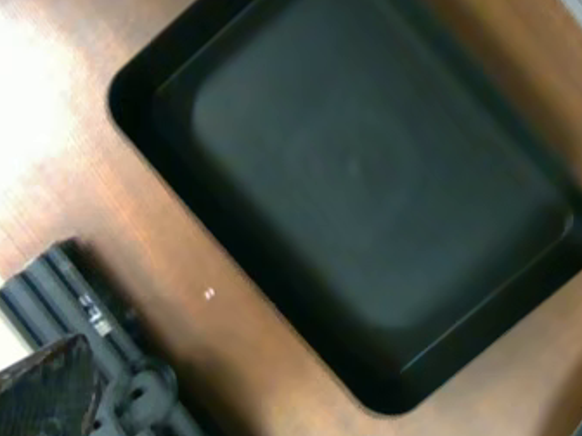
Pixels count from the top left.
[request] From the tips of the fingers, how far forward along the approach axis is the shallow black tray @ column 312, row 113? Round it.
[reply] Approximately 11 inches.
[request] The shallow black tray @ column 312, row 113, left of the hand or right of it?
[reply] Left.
